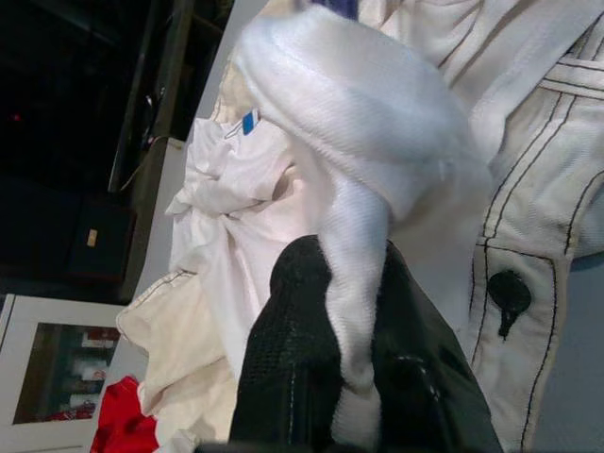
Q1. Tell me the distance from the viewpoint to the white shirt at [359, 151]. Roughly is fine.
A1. It's 6cm away.

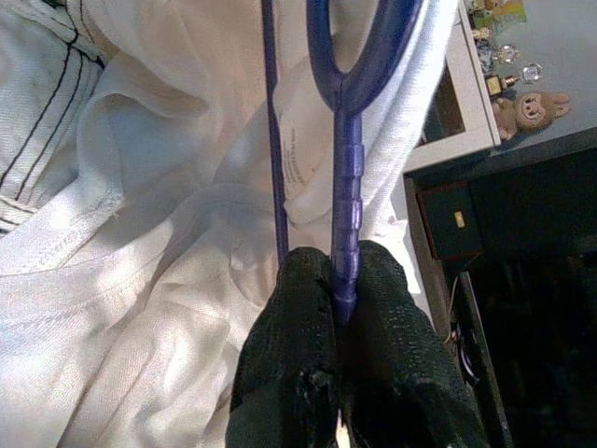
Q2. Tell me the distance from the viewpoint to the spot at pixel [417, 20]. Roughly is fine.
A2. It's 6cm away.

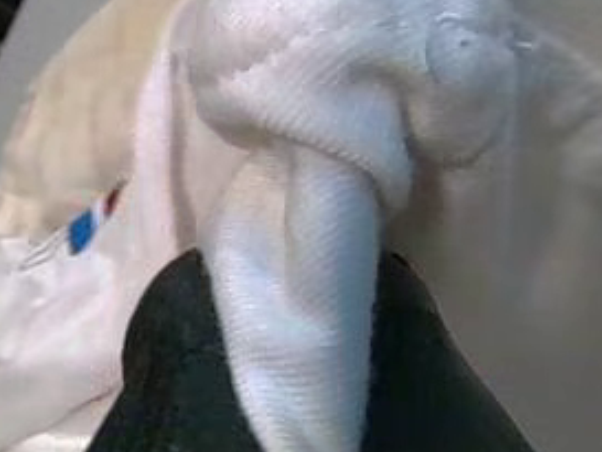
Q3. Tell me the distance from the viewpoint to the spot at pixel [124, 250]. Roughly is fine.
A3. It's 36cm away.

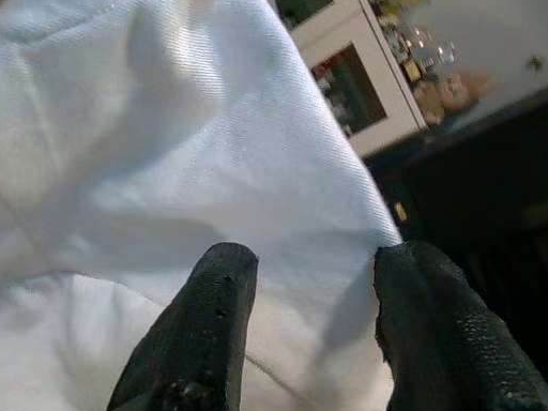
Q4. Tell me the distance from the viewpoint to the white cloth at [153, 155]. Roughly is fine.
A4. It's 12cm away.

